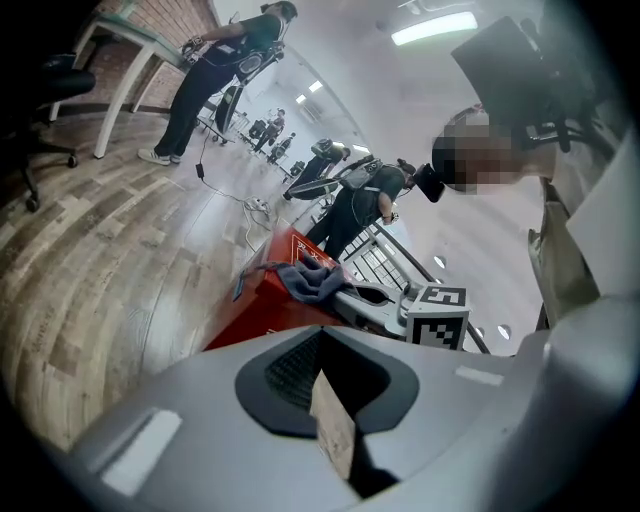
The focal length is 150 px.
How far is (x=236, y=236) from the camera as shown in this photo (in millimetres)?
1051

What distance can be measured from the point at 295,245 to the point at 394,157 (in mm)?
4239

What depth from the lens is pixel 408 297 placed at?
7.69 inches

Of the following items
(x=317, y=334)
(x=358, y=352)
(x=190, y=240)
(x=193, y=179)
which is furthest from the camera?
(x=193, y=179)

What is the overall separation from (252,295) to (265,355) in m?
0.15

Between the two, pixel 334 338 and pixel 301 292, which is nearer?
pixel 334 338

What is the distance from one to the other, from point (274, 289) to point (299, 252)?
112 millimetres

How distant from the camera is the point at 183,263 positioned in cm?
57.8

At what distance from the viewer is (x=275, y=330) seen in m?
0.24

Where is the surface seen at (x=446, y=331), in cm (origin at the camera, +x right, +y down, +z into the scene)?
(13.5, 8.2, 12.1)

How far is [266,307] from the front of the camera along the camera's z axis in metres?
0.21

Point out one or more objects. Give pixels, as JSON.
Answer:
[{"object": "thin tan strip", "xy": [333, 425]}]

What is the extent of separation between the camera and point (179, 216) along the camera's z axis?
0.71 m

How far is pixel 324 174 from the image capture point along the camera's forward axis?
2.79 metres

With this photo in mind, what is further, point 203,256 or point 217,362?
point 203,256

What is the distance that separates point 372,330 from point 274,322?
0.495ft

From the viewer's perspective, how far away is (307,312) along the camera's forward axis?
0.22 meters

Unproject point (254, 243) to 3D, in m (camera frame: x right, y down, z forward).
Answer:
(-0.523, -0.086, 1.178)
